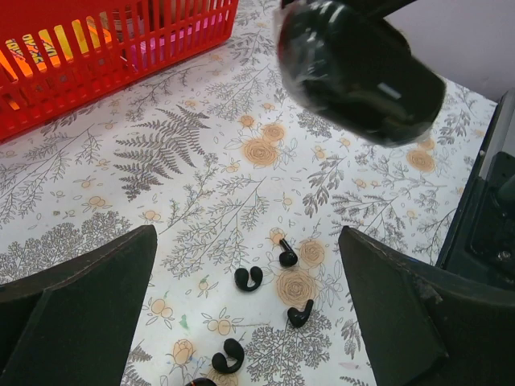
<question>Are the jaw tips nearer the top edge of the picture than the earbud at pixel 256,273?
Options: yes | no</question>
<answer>yes</answer>
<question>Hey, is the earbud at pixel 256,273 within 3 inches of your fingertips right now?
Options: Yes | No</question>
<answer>No</answer>
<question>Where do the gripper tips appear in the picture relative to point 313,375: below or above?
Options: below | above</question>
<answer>above</answer>
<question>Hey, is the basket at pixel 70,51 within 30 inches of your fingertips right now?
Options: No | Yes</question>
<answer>Yes</answer>
